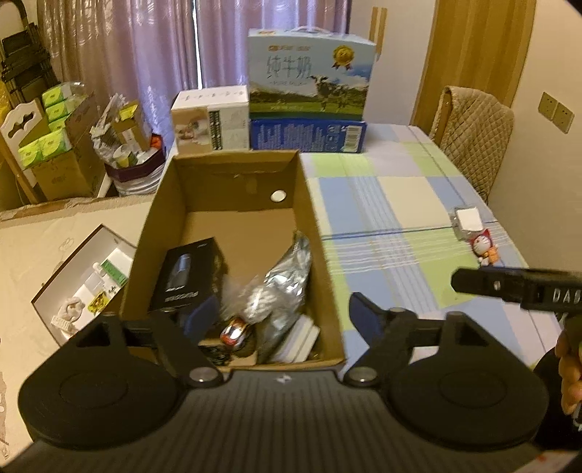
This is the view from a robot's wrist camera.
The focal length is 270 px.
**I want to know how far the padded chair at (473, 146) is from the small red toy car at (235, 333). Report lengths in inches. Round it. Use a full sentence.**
Measured in 3D, the distance from the padded chair at (473, 146) to the small red toy car at (235, 333) is 41 inches.

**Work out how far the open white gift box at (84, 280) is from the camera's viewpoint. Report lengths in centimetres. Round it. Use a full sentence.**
From the lens, the open white gift box at (84, 280) is about 65 centimetres away.

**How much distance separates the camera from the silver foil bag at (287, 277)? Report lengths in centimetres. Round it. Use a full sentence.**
Measured from the camera, the silver foil bag at (287, 277) is 34 centimetres away.

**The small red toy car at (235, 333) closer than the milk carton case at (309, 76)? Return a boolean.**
True

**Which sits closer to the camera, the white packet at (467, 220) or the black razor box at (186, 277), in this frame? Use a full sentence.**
Depth-wise, of the white packet at (467, 220) and the black razor box at (186, 277), the nearer is the black razor box.

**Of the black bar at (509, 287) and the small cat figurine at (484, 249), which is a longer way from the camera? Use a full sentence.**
Between the black bar at (509, 287) and the small cat figurine at (484, 249), the more distant from the lens is the small cat figurine.

